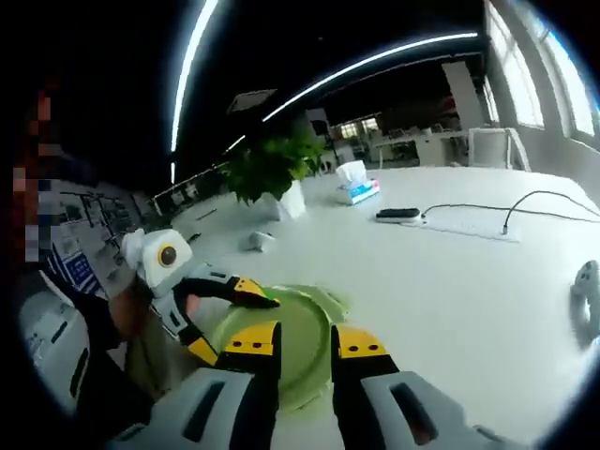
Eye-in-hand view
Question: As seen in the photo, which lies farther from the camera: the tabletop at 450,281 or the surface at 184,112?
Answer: surface at 184,112

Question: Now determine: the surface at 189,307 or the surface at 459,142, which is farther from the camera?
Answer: surface at 459,142

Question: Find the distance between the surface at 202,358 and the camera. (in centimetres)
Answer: 13.5

